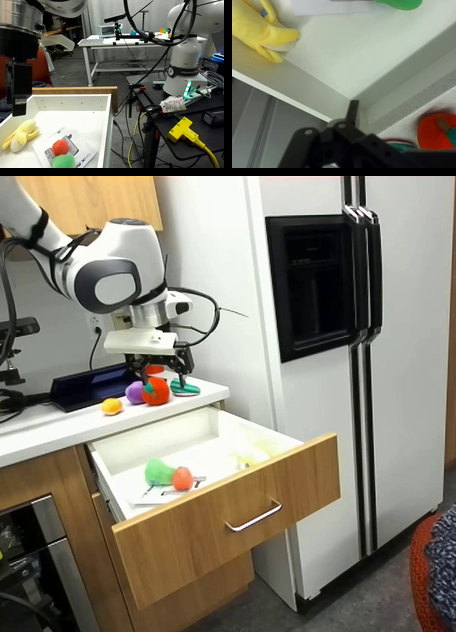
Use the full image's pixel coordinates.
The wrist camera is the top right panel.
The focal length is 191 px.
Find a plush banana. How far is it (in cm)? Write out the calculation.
Position in the image: (239, 22)
Edges: (239, 39), (269, 1)
Size in pixels = sqrt((269 - 239)^2 + (39 - 1)^2) = 48 px
True size ≈ 7.7 cm
Distance from the camera = focal length * true size / size in pixels = 191 * 7.7 / 48 = 30.6 cm
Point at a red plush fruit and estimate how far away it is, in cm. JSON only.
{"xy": [430, 131], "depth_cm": 28.6}
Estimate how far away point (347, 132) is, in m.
0.110
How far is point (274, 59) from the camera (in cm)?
35.4
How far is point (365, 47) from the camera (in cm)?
38.9
